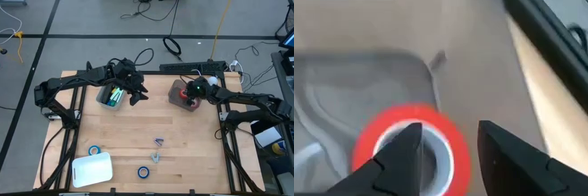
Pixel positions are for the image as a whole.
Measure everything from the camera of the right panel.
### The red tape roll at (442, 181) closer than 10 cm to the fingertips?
yes

